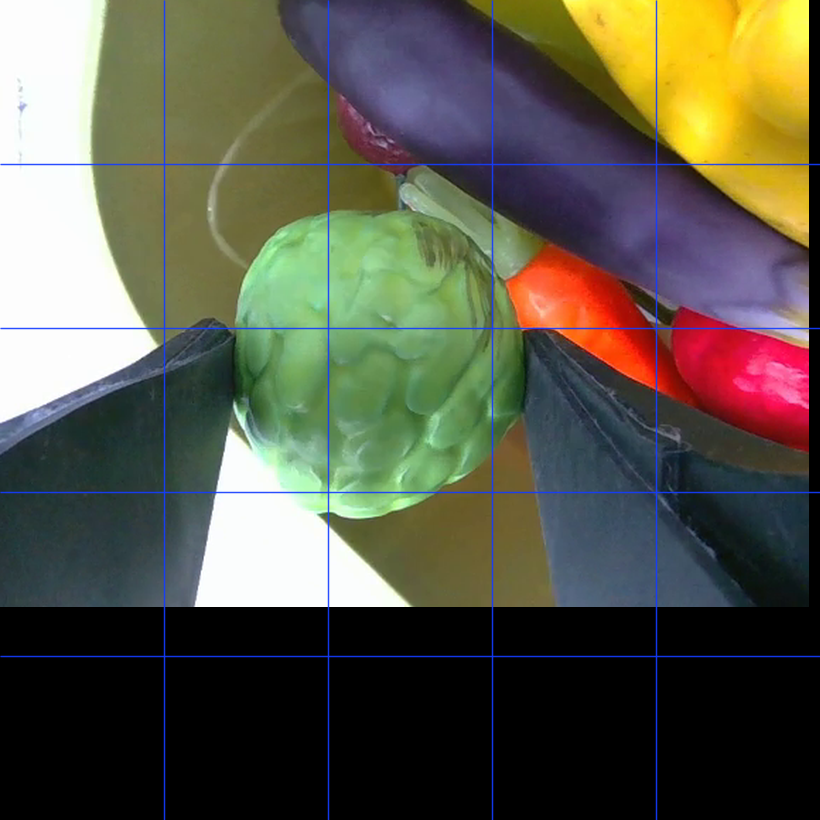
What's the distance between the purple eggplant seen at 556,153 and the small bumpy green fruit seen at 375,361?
7.8 centimeters
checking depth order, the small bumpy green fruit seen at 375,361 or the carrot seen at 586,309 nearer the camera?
The small bumpy green fruit
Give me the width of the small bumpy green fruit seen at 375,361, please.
6.1 centimeters
